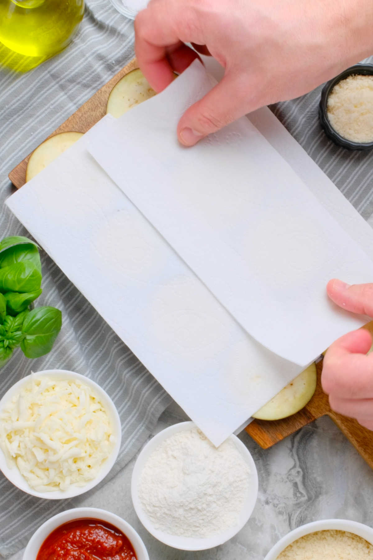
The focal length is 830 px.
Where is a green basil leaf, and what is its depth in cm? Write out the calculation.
Location: (40, 331)
Opposite edges: (28, 357), (51, 307)
Apparent size = √((51 - 28)² + (357 - 307)²) = 55 px
Physical size ≈ 4.4 cm
Distance from the camera = focal length · physical size / apparent size = 830 · 4.4 / 55 = 66.4 cm
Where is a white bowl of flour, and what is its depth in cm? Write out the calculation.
Location: (194, 488)
Opposite edges: (133, 469), (253, 508)
Apparent size = √((253 - 133)² + (508 - 469)²) = 126 px
Physical size ≈ 10.5 cm
Distance from the camera = focal length · physical size / apparent size = 830 · 10.5 / 126 = 69.2 cm
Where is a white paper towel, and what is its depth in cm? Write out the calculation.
Location: (148, 293)
Opposite edges: (42, 172), (253, 411)
Apparent size = √((253 - 42)² + (411 - 172)²) = 319 px
Physical size ≈ 26.9 cm
Distance from the camera = focal length · physical size / apparent size = 830 · 26.9 / 319 = 70.0 cm
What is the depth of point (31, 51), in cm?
73.0
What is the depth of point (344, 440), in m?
0.739
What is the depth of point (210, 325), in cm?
69.9
